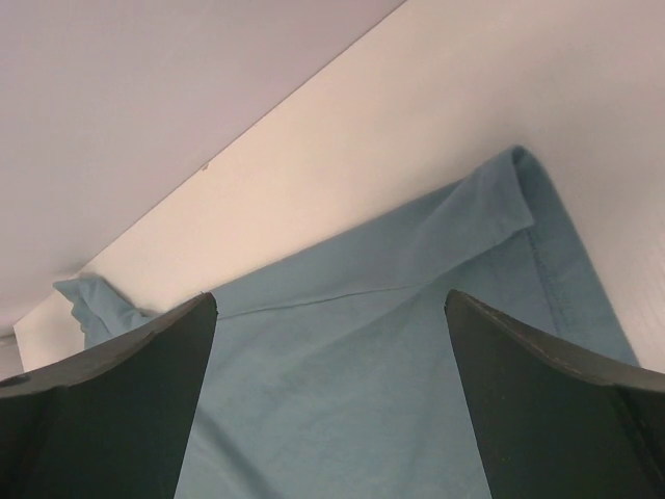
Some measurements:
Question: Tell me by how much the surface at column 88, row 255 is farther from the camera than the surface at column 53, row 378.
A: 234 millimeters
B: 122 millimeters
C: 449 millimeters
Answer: C

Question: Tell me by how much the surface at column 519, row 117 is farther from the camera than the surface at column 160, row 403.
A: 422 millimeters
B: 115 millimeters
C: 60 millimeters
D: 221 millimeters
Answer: B

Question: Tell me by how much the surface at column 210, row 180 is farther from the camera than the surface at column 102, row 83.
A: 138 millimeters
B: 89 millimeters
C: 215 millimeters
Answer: A

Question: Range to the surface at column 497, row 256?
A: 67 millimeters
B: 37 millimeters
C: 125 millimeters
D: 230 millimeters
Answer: D

